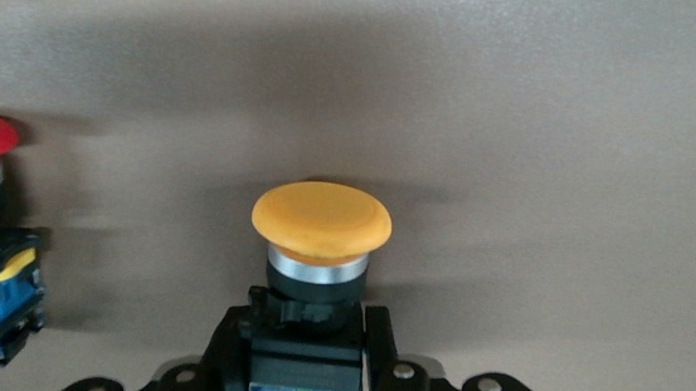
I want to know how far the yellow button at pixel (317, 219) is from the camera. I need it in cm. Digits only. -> 13.5
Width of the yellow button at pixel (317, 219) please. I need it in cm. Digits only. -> 3.9
